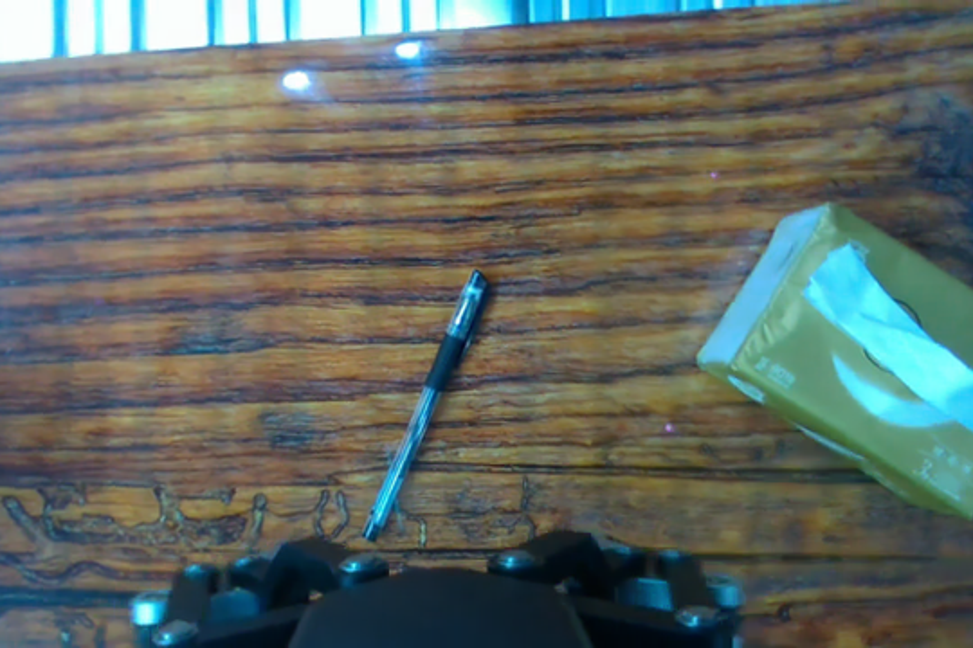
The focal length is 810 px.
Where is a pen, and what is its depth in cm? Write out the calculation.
Position in the image: (472, 299)
Edge pixels: (374, 538), (483, 277)
Size in pixels = √((483 − 374)² + (538 − 277)²) = 283 px
Real size ≈ 14.6 cm
Depth = focal length × real size / size in pixels = 810 × 14.6 / 283 = 41.8 cm
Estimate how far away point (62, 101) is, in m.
0.419
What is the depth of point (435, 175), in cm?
42.3
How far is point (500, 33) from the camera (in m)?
0.424
